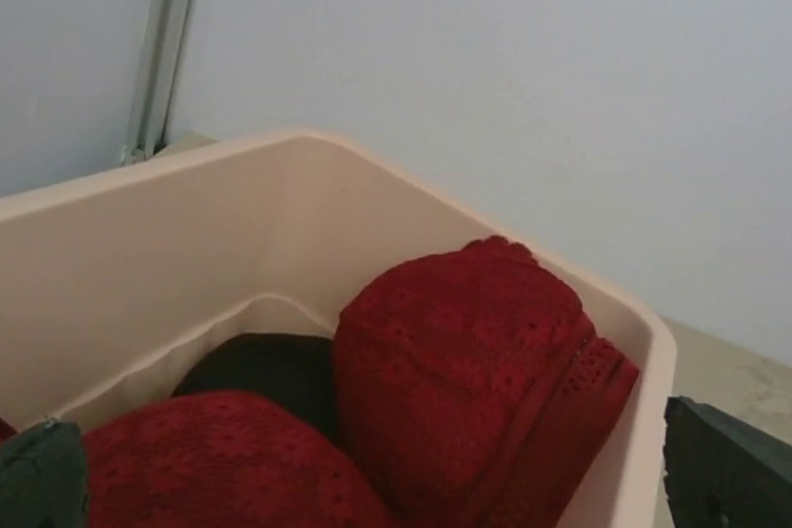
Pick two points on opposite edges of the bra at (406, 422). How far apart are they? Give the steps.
True span ≈ 17.7 cm
Edges: (109, 422), (615, 422)
Span in pixels = 615 − 109 = 506 px
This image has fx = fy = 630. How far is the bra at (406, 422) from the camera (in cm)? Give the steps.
Distance from the camera = focal length × true span / span in pixels = 630 × 17.7 / 506 = 22.0 cm
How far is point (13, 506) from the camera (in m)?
0.077
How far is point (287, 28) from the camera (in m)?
0.568
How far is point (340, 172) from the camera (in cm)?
33.7
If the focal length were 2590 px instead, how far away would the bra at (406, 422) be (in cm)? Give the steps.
Distance from the camera = focal length × true span / span in pixels = 2590 × 17.7 / 506 = 90.6 cm
